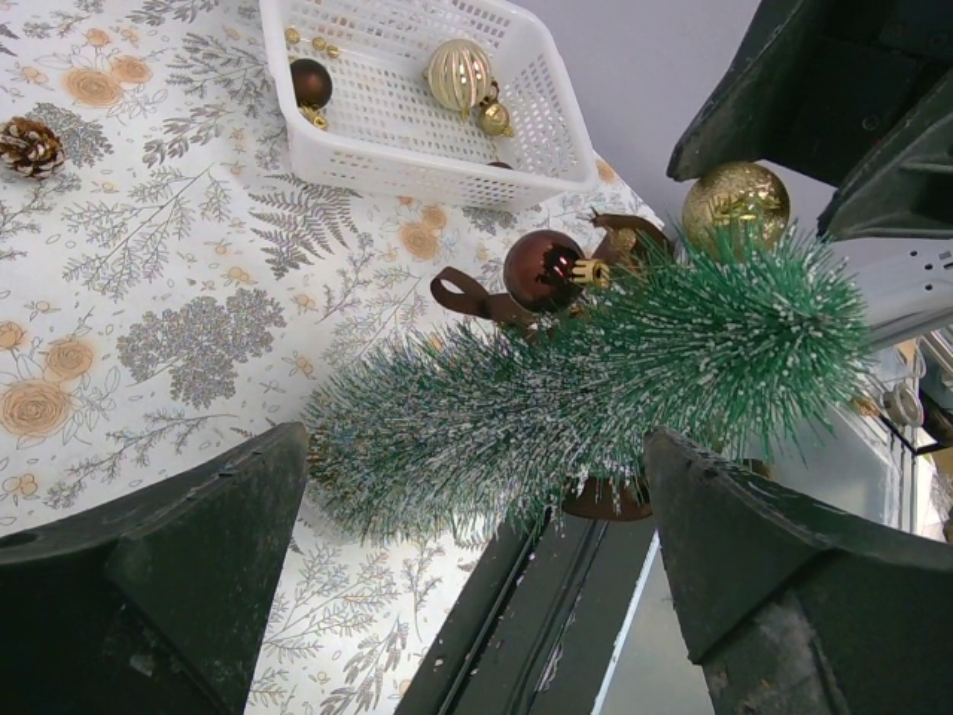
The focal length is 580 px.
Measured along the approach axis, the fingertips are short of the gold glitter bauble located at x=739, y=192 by ten centimetres.
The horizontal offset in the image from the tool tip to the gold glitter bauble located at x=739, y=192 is nine centimetres to the right.
